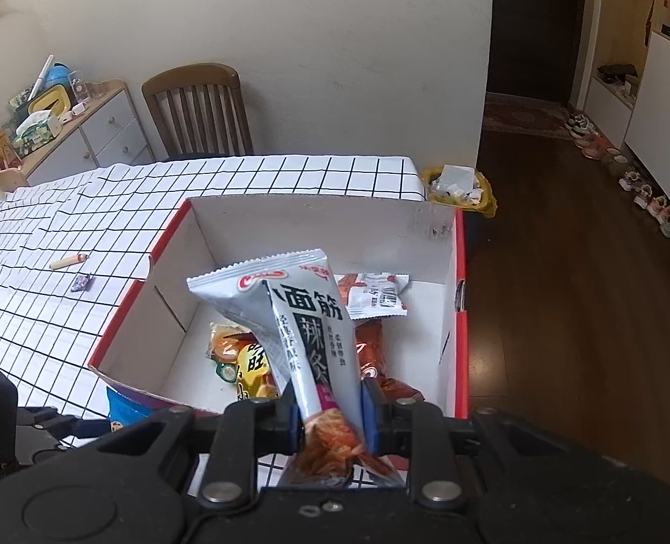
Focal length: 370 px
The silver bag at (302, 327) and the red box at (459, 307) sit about 17 cm from each other.
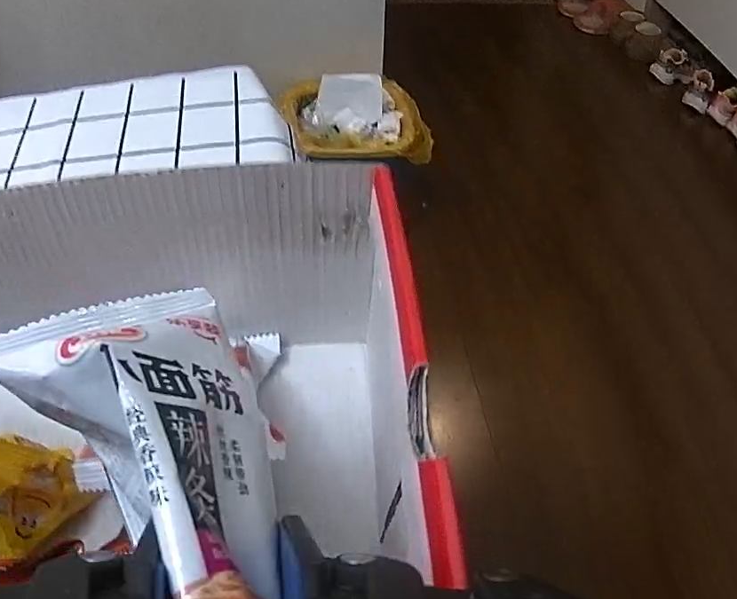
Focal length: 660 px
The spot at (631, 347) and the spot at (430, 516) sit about 125 cm from each other.
